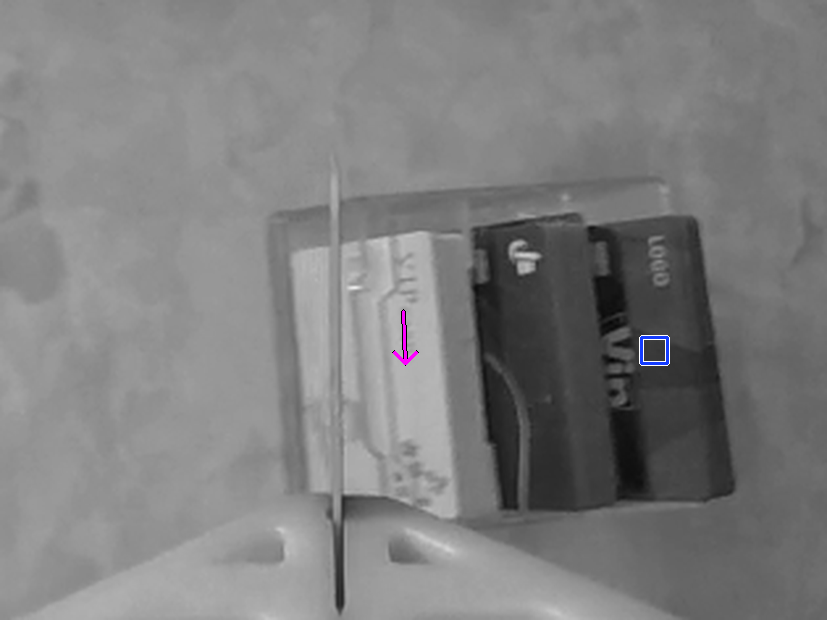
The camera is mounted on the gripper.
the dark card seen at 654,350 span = 3 in.
